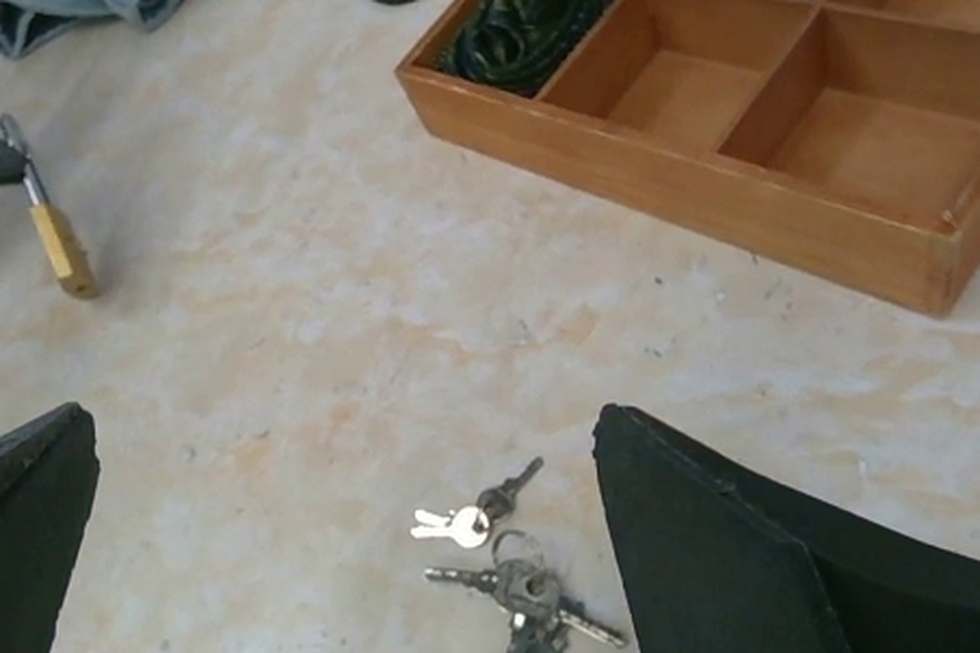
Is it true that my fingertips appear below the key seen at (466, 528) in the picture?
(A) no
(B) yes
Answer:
A
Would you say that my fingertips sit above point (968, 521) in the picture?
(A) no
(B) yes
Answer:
B
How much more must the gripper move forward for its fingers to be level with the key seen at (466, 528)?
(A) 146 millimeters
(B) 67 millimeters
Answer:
B
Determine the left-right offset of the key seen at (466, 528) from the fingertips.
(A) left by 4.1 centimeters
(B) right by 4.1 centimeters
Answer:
B
